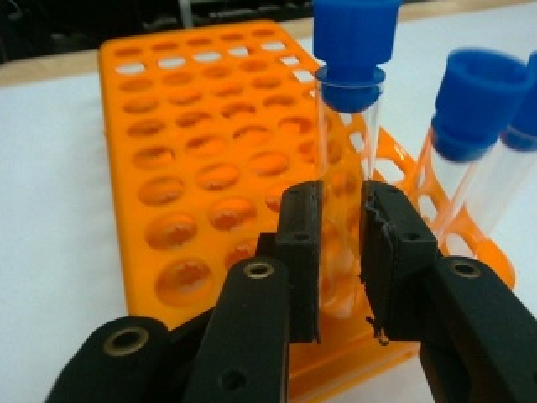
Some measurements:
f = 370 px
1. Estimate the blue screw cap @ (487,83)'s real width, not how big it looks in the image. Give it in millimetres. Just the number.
14
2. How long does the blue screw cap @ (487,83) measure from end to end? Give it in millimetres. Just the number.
23
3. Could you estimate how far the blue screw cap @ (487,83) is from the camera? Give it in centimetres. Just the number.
6.7
